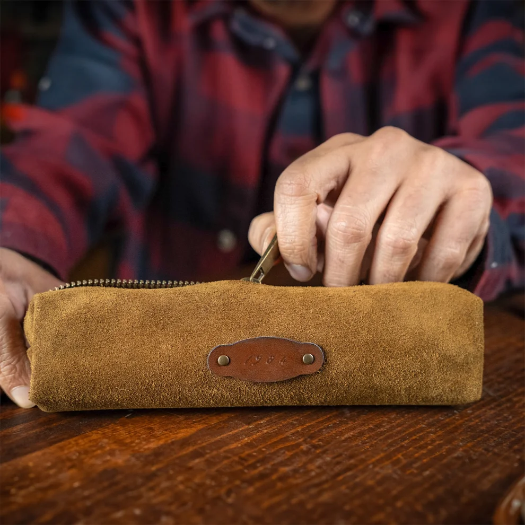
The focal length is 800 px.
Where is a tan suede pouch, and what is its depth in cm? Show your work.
Position in the image: (225, 313)
Edges: (31, 348), (482, 341)
Apparent span = √((482 - 31)² + (348 - 341)²) = 451 px
Real span ≈ 19.8 cm
Distance = focal length × real span / apparent span = 800 × 19.8 / 451 = 35.1 cm
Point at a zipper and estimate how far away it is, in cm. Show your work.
Position in the image: (253, 278)
Edges: (50, 290), (279, 259)
Apparent span = √((279 - 50)² + (290 - 259)²) = 231 px
Real span ≈ 11.1 cm
Distance = focal length × real span / apparent span = 800 × 11.1 / 231 = 38.4 cm
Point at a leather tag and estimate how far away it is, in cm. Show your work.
Position in the image: (265, 359)
Edges: (208, 360), (323, 357)
Apparent span = √((323 - 208)² + (360 - 357)²) = 115 px
Real span ≈ 5.0 cm
Distance = focal length × real span / apparent span = 800 × 5.0 / 115 = 34.8 cm
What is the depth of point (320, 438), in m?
0.332
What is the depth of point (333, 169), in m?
0.397
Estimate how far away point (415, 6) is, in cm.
56.3
